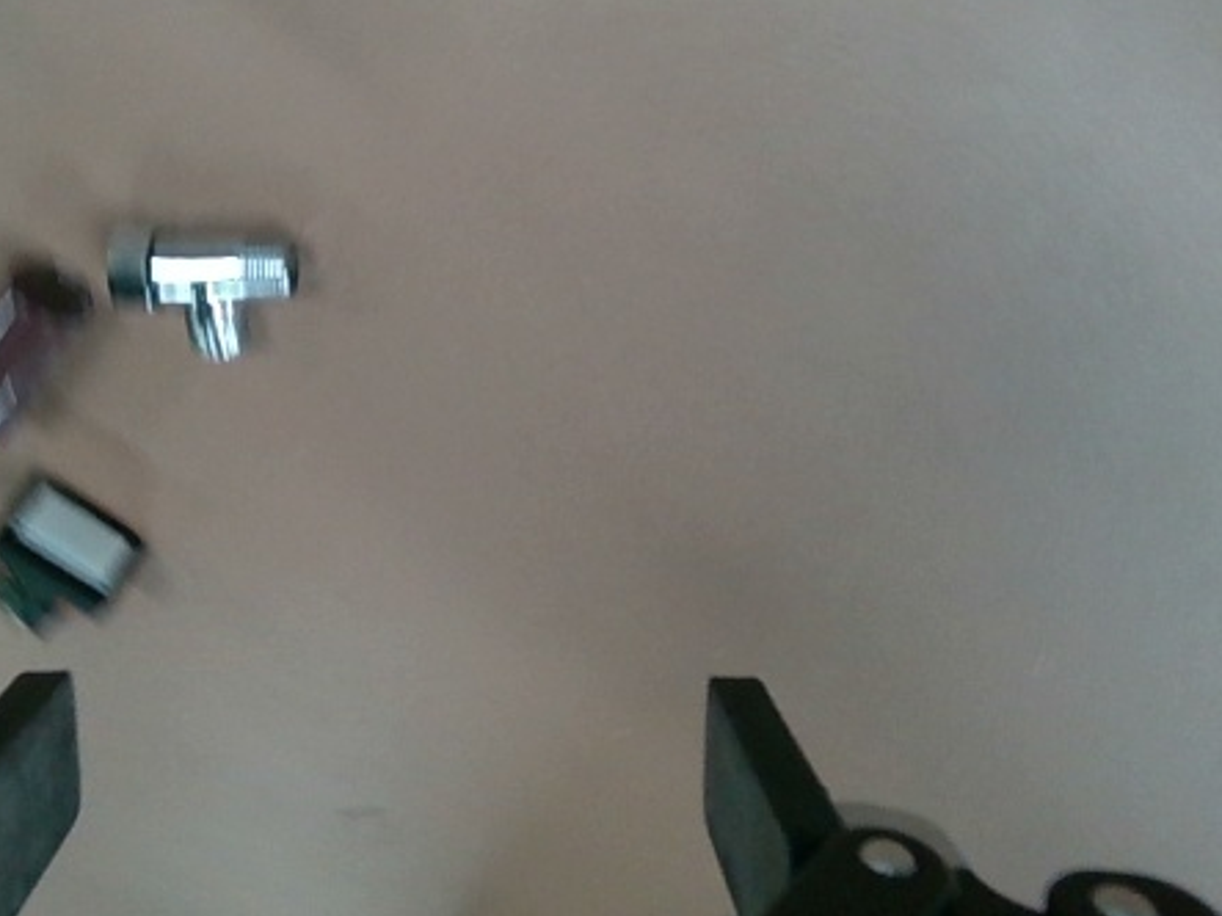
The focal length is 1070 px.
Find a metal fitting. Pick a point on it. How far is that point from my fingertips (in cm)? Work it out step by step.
Where the fingertips would meet: pixel (391, 736), depth ≈ 16.4 cm
Metal fitting: pixel (208, 277), depth ≈ 32.8 cm
Forward = object depth − fingertip depth = 32.8 − 16.4 = 16.4 cm
Right of the fingertips ≈ -6.6 cm
Down from the fingertips ≈ -7.9 cm
Straight-line distance = √(forward² + right² + down²) = √(16.4² + (-6.6)² + (-7.9)²) = 19.4 cm
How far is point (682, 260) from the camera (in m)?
0.328
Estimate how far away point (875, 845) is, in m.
0.104
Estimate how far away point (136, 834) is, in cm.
48.9
